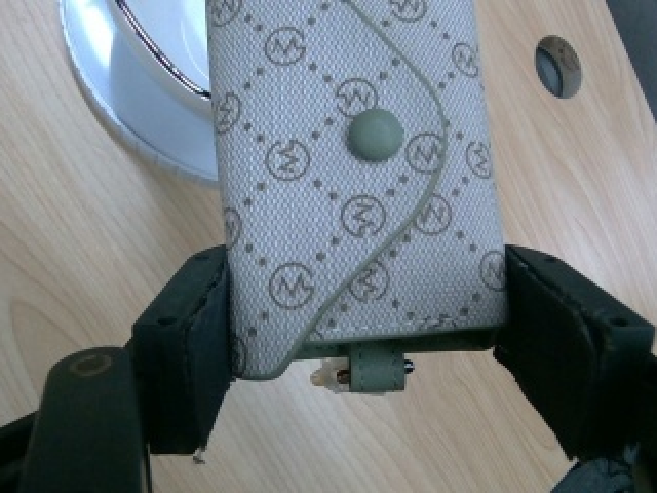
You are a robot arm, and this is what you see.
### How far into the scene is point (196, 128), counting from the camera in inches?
8.4 inches.

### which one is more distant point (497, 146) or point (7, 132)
Point (497, 146).

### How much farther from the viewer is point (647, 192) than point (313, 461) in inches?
5.0 inches.

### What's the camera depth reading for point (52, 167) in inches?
8.0 inches.

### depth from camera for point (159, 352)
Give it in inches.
2.6 inches.

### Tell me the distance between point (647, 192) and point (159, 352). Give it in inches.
16.5 inches.

